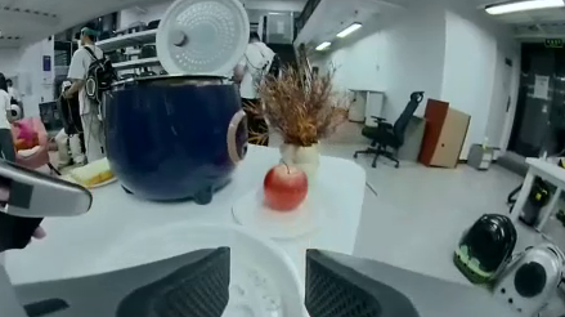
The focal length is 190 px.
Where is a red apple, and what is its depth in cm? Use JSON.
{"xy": [285, 183], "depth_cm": 30.7}
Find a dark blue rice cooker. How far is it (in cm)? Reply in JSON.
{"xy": [175, 130], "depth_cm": 27.2}
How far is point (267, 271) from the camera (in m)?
0.195
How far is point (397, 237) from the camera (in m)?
1.289
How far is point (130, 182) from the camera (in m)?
0.294
